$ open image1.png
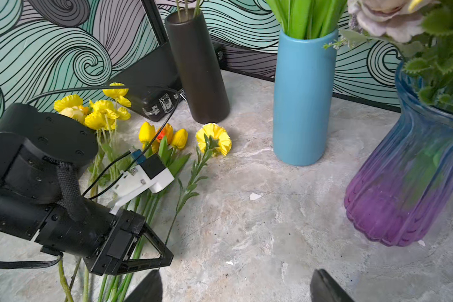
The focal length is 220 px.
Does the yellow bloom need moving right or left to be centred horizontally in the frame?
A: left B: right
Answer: B
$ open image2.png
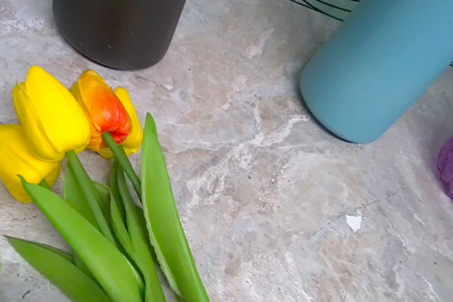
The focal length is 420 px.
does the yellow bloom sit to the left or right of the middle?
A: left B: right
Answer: A
